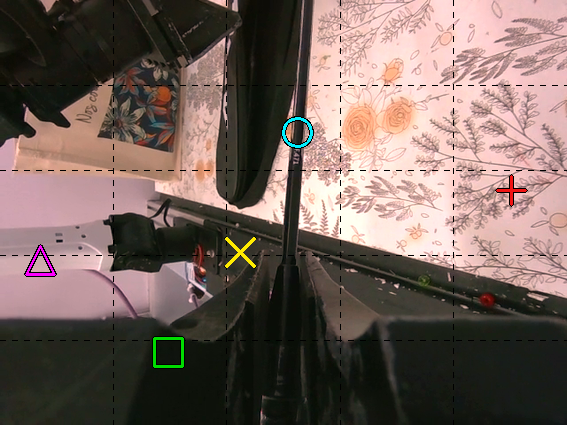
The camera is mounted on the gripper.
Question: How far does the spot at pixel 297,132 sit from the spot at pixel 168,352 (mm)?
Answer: 129

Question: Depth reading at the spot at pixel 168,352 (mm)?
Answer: 34

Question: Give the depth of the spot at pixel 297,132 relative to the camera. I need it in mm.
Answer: 152

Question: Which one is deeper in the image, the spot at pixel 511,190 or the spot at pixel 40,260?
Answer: spot at pixel 40,260

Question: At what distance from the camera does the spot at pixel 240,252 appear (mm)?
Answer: 500

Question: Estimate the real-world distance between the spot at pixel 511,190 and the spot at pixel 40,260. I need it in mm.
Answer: 528

